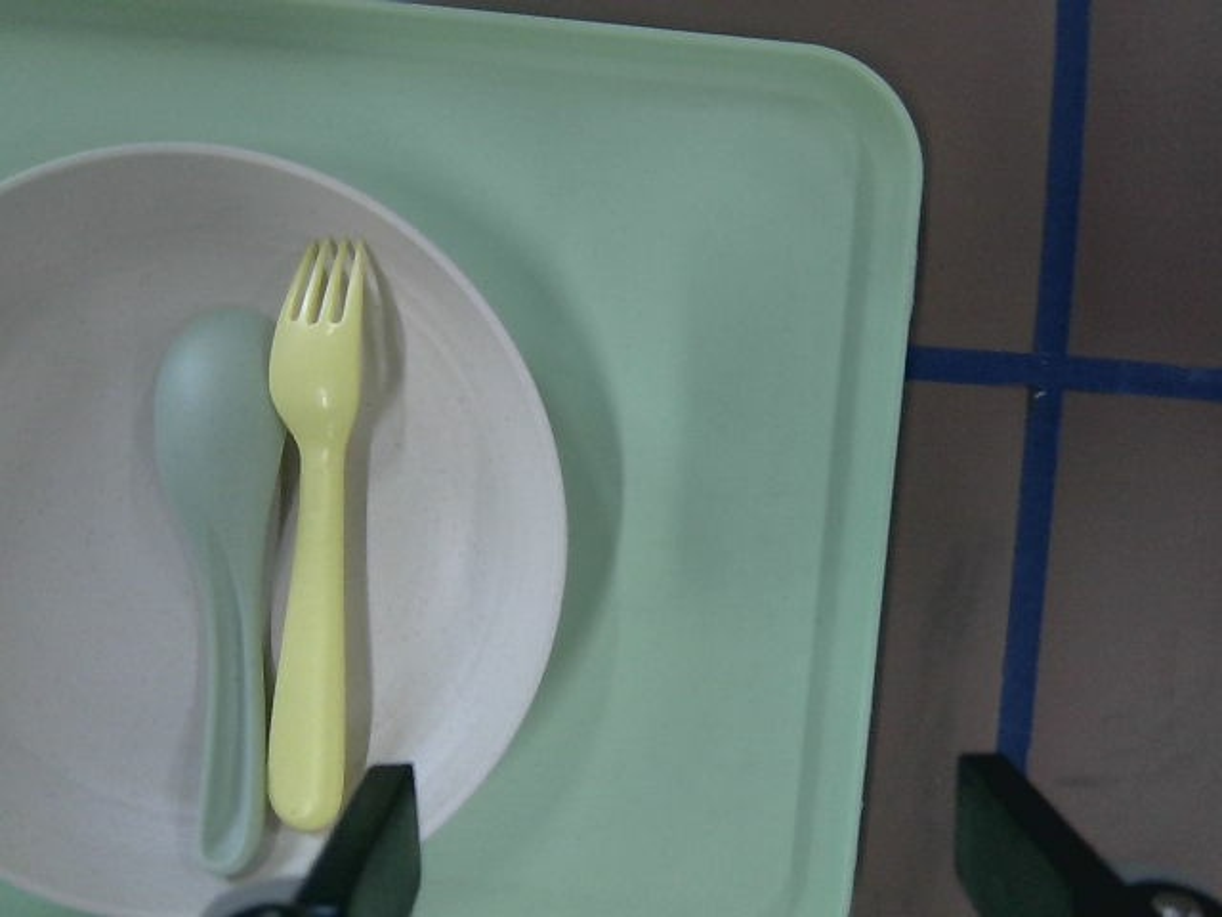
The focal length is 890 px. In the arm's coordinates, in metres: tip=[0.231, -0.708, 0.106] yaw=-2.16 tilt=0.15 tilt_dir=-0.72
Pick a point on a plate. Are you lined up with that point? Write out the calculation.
Plate: at (125, 239)
Where the gripper would land: (654, 677)
Gap right in the image ~ -0.140 m
Gap up in the image ~ 0.123 m
Image right, in the arm's axes = (cos(yaw), sin(yaw)) = (cos(-2.16), sin(-2.16)) = (-0.556, -0.831)
Image up, in the arm's axes = (-sin(yaw), cos(yaw)) = (0.831, -0.556)
Move = gap right * image right + gap up * image up = -0.140 * (-0.556, -0.831) + 0.123 * (0.831, -0.556) = (0.180, 0.048) m
Target = tip + move = (0.231, -0.708) + (0.180, 0.048) = (0.411, -0.660) m
Distance to move = sqrt(0.180**2 + 0.048**2) = 0.186 m
Lined up (within 0.02 m)? 0.186 >= 0.02, so no
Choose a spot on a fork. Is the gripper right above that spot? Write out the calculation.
Fork: at (316, 344)
Where the gripper would land: (654, 677)
Gap right in the image ~ -0.086 m
Gap up in the image ~ 0.093 m
Image right, in the arm's axes = (cos(yaw), sin(yaw)) = (cos(-2.16), sin(-2.16)) = (-0.556, -0.831)
Image up, in the arm's axes = (-sin(yaw), cos(yaw)) = (0.831, -0.556)
Move = gap right * image right + gap up * image up = -0.086 * (-0.556, -0.831) + 0.093 * (0.831, -0.556) = (0.125, 0.020) m
Target = tip + move = (0.231, -0.708) + (0.125, 0.020) = (0.356, -0.688) m
Distance to move = sqrt(0.125**2 + 0.020**2) = 0.127 m
Lined up (within 0.02 m)? 0.127 >= 0.02, so no
